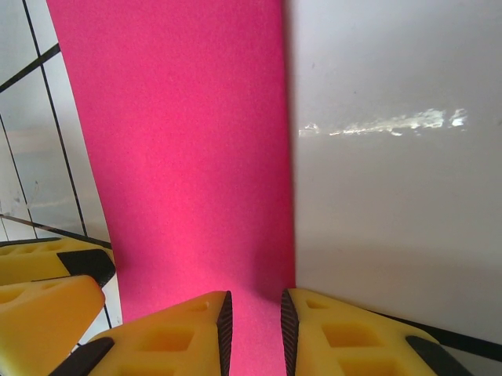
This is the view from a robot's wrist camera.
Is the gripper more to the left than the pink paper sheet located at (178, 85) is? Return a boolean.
False

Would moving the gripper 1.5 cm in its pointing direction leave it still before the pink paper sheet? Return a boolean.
True

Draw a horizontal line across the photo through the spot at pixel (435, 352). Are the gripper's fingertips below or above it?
Above

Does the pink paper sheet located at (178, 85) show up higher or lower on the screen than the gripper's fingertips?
Higher

